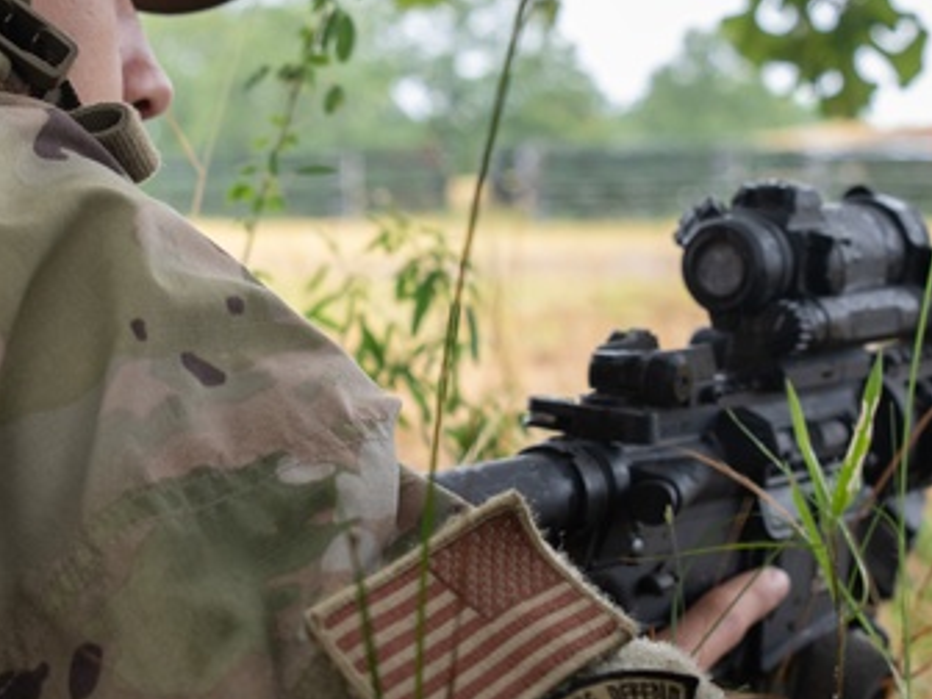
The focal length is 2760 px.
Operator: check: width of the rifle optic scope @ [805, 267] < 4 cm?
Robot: Nope.
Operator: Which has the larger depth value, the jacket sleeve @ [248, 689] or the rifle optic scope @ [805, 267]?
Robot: The rifle optic scope.
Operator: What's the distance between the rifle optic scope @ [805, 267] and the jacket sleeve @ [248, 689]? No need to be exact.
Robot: 51 cm.
